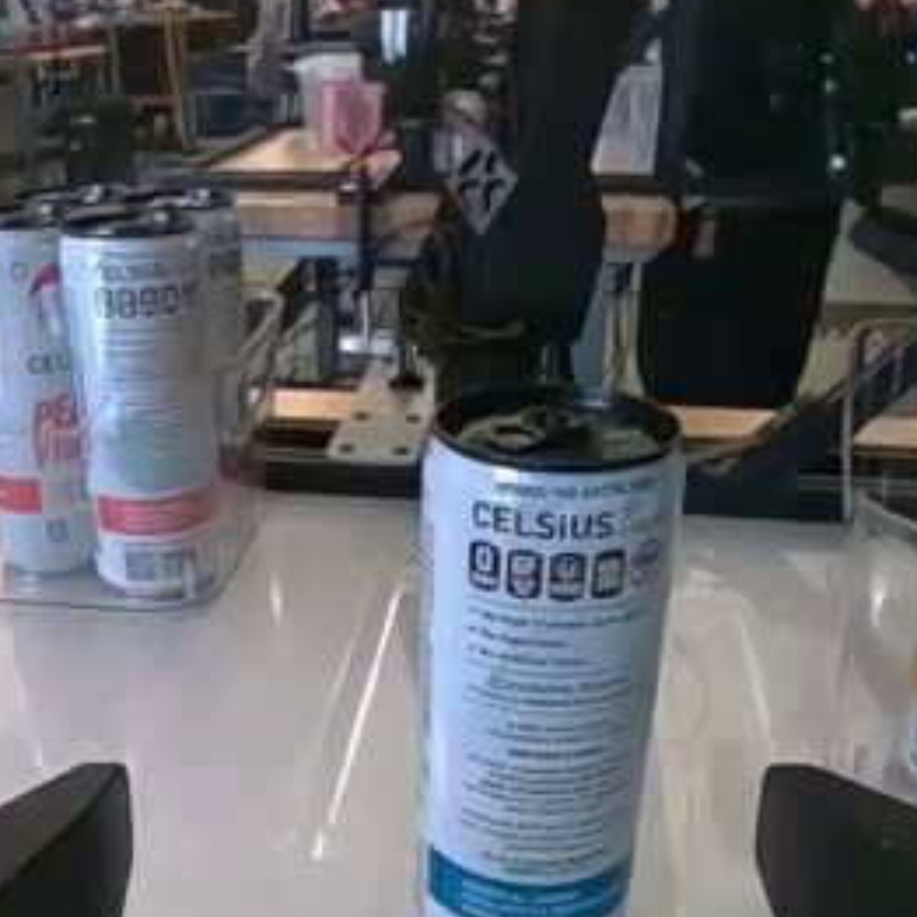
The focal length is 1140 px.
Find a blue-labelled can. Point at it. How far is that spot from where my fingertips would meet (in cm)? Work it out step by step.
Where the fingertips would meet: pixel (463, 823), depth ≈ 11.0 cm
Blue-labelled can: pixel (533, 698), depth ≈ 25.2 cm
Ahead = object depth - fingertip depth = 25.2 - 11.0 = 14.2 cm
Right of the fingertips ≈ 2.9 cm
Down from the fingertips ≈ -0.3 cm
Straight-line distance = √(ahead² + right² + down²) = √(14.2² + 2.9² + (-0.3)²) = 14.5 cm
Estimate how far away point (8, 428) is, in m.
0.492
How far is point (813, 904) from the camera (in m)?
0.096
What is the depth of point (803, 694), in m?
0.440
